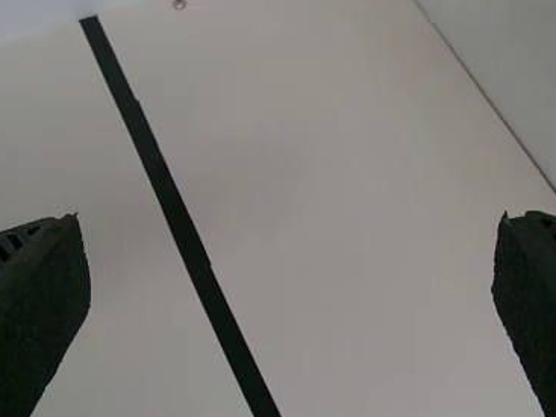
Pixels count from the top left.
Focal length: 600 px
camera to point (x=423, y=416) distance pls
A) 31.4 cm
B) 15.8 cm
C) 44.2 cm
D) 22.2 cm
C)
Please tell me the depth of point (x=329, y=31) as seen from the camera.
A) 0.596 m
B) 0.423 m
A)
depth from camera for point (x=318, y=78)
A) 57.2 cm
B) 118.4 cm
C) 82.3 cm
A)
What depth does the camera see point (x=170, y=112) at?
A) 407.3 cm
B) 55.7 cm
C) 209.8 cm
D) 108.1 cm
B)
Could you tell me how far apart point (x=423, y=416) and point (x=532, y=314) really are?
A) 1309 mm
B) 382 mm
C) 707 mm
B)
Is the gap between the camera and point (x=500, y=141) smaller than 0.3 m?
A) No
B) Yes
A)
